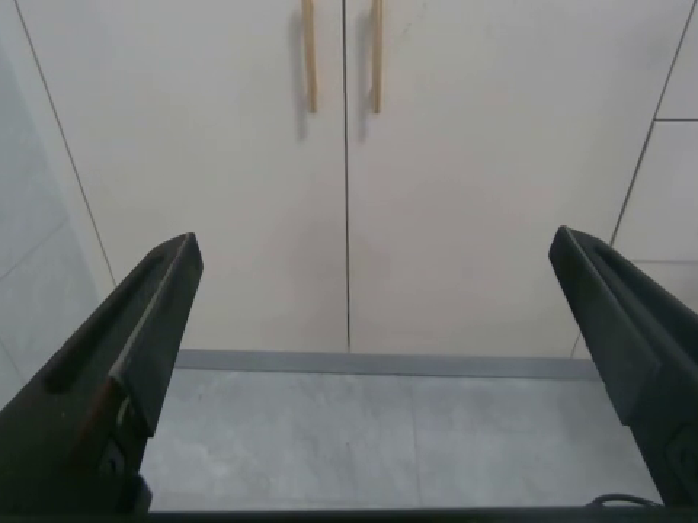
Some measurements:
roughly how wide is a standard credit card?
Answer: a standard credit card is about 8.6 cm wide.
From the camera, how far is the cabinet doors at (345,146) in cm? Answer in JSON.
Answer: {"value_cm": 64.8}
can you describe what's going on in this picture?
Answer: the camera is looking at a pair of closed, off-white doors with light wood-coloured handles, above a grey tiled floor. two dark gripper fingers reach in from the left and right sides. nothing is being held between them.
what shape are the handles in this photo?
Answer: long, thin straight bars
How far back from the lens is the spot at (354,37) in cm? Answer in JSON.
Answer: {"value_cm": 56.9}
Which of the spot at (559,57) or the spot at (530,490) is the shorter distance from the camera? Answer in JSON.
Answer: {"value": "spot at (559,57)"}
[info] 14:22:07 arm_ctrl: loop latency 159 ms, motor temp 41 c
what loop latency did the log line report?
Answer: the loop latency was 159 ms.
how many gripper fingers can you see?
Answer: there are two gripper fingers in view.
